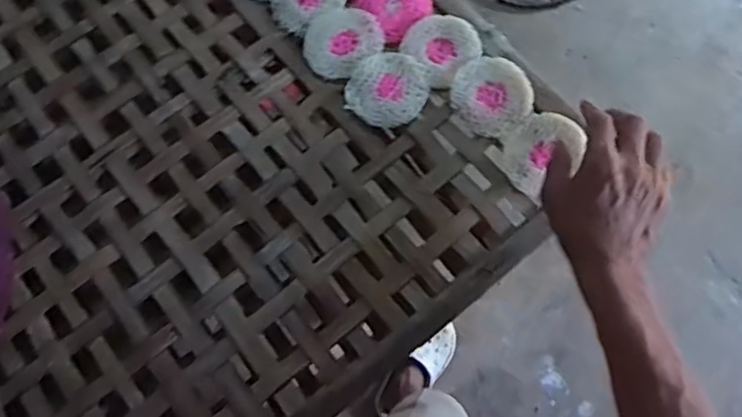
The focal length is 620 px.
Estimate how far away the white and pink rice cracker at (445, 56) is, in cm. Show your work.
Endpoints: (477, 32), (428, 81)
Actual span ≈ 7.0 cm
Span in the image = √((477 − 428)² + (81 − 32)²) = 69 px
Distance = focal length × actual span ÷ span in the image = 620 × 7.0 ÷ 69 = 62.9 cm
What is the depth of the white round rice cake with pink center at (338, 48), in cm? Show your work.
Endpoints: (302, 44), (384, 44)
Actual span ≈ 8.3 cm
Span in the image = 384 − 302 = 82 px
Distance = focal length × actual span ÷ span in the image = 620 × 8.3 ÷ 82 = 62.8 cm
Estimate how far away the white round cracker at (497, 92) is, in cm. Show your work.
Endpoints: (449, 96), (534, 96)
Actual span ≈ 8.4 cm
Span in the image = 534 − 449 = 85 px
Distance = focal length × actual span ÷ span in the image = 620 × 8.4 ÷ 85 = 61.3 cm
